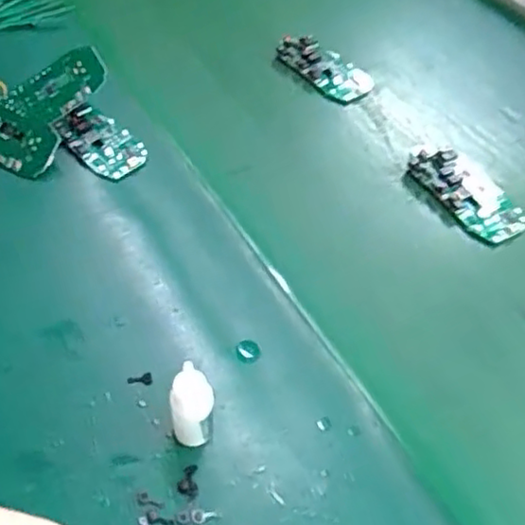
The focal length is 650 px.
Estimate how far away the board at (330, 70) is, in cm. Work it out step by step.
Opposite edges: (279, 42), (365, 98)
Physical size ≈ 9.2 cm
Size in the image = √((365 − 279)² + (98 − 42)²) = 103 px
Depth = focal length × physical size / size in the image = 650 × 9.2 / 103 = 58.1 cm
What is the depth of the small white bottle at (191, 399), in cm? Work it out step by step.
Opposite edges: (189, 360), (189, 448)
Physical size ≈ 4.5 cm
Size in the image = 448 − 360 = 88 px
Depth = focal length × physical size / size in the image = 650 × 4.5 / 88 = 33.2 cm
